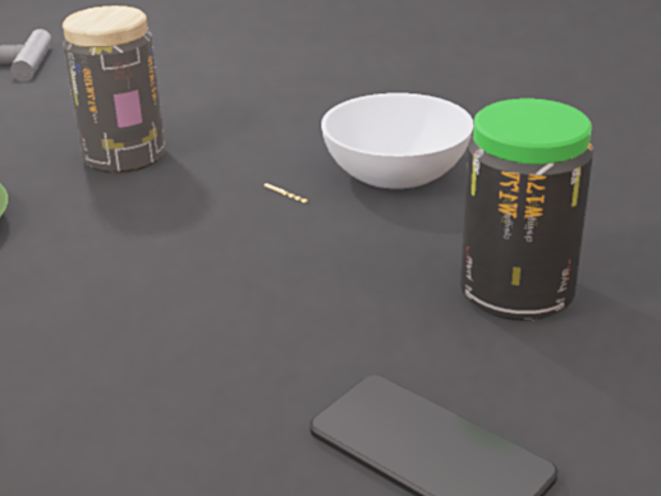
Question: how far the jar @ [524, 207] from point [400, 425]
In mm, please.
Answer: Approx. 170 millimetres

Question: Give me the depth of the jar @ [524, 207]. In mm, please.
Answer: Approx. 659 millimetres

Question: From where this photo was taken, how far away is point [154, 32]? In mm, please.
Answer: Approx. 1287 millimetres

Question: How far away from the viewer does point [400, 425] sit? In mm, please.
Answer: Approx. 608 millimetres

